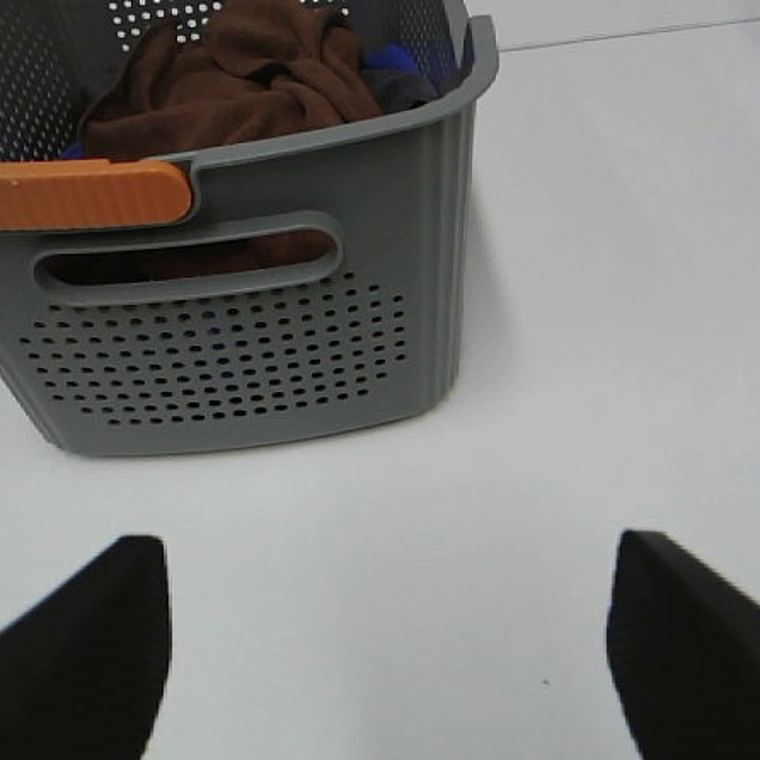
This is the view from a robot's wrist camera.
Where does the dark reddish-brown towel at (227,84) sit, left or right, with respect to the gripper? left
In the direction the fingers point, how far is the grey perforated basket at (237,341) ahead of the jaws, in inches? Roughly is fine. approximately 10in
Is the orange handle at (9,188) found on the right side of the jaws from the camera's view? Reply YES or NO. NO
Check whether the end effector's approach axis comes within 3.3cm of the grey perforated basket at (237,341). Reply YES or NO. NO
